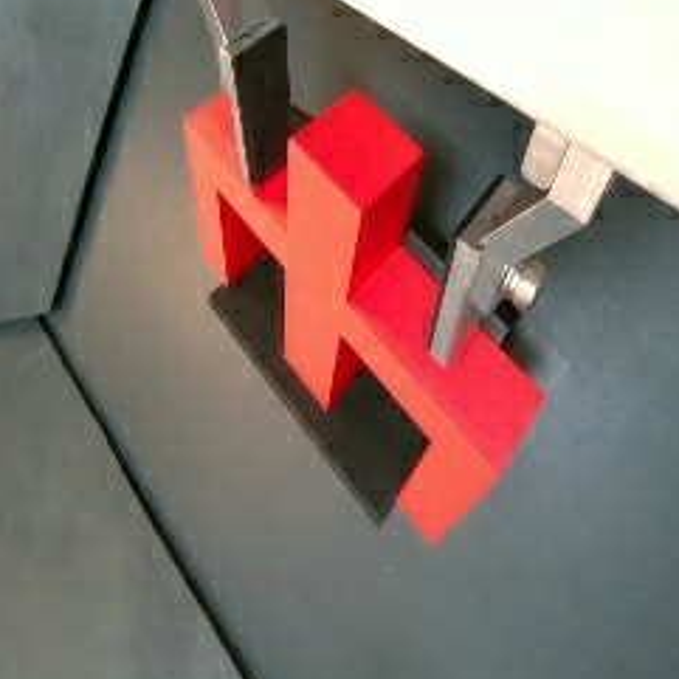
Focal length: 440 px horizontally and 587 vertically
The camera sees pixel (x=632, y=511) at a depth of 18.2cm.
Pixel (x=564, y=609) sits 19.6cm from the camera.
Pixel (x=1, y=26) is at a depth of 26.0cm.
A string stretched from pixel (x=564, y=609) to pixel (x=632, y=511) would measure 4.4cm.
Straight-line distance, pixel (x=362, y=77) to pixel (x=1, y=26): 22.9cm.
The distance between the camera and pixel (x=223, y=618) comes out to 29.0cm.
